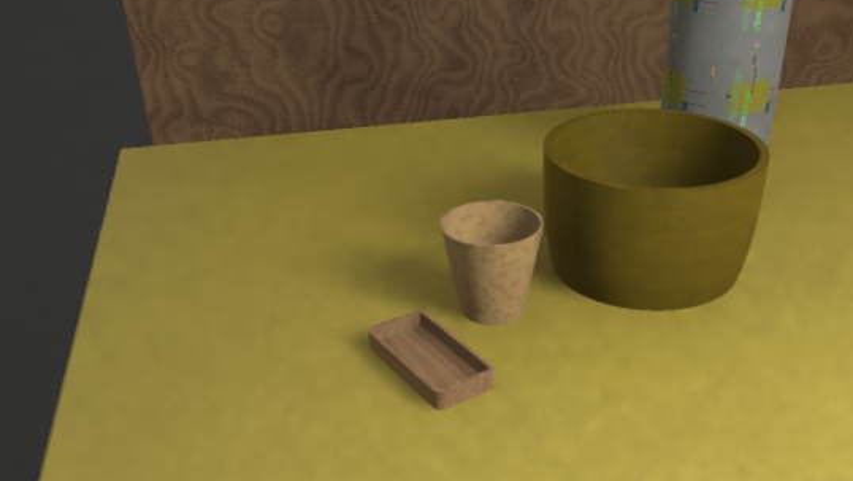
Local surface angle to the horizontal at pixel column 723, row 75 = 90 degrees
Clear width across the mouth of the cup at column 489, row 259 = 1.9 in
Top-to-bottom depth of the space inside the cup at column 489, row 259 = 1.8 in
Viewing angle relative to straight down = 63 degrees
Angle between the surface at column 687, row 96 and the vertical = 0 degrees
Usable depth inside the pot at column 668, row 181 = 2.5 in
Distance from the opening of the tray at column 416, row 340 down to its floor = 0.3 in
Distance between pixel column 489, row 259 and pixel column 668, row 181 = 6.3 in
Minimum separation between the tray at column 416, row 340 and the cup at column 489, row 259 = 0.8 in
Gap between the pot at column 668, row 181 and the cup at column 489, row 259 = 0.6 in
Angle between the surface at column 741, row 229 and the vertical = 3 degrees
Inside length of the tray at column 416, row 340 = 2.4 in
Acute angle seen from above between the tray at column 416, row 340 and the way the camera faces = 31 degrees
